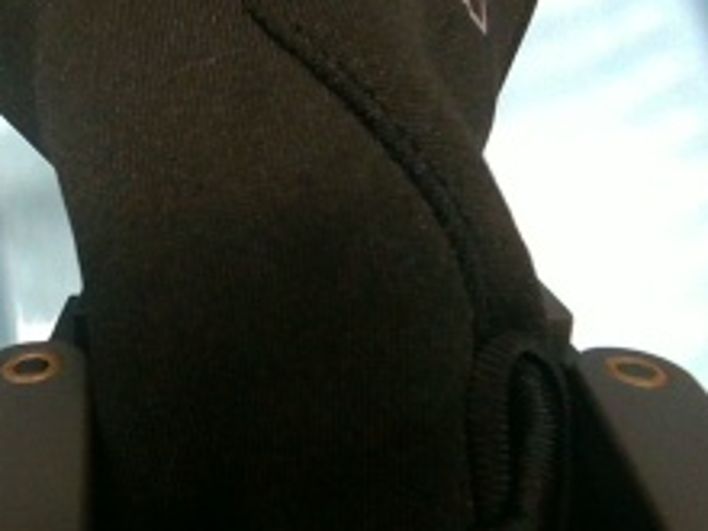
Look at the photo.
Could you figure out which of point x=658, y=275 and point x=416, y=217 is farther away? Point x=658, y=275.
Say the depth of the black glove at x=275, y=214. 7.2 cm.
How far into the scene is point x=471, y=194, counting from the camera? 7.8 cm.
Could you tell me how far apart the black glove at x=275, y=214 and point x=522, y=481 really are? 3.7 cm.
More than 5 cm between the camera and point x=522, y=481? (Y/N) Y.
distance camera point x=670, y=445 7.1 cm.
